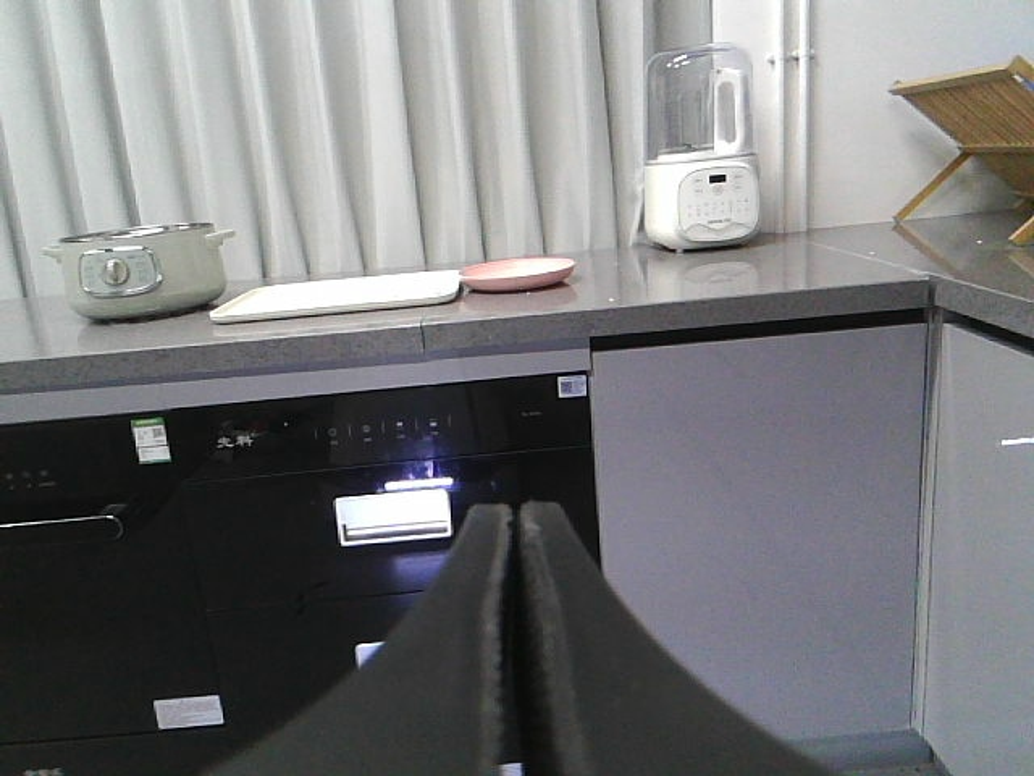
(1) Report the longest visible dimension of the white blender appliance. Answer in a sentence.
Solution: The real-world length of the white blender appliance comes to approximately 0.36 metres.
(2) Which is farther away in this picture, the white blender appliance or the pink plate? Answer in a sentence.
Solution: Of the white blender appliance and the pink plate, the one with the larger depth is the white blender appliance.
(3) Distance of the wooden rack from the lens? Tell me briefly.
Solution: The wooden rack sits 1.38 metres from the camera.
